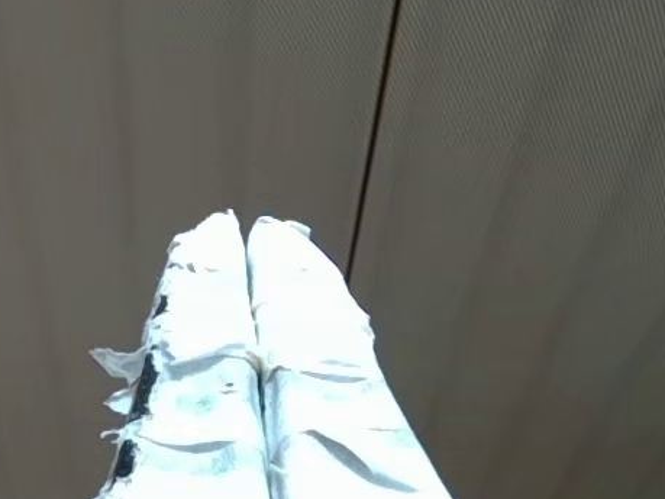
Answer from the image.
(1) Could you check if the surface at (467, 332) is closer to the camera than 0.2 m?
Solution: Nope
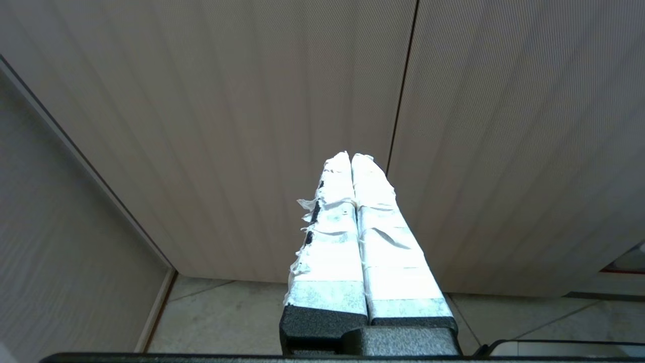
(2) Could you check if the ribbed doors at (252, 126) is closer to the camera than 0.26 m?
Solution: Nope
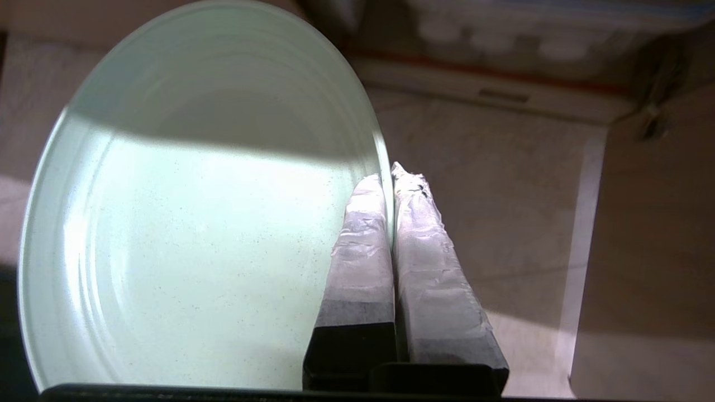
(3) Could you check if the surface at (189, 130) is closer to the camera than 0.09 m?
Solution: Nope
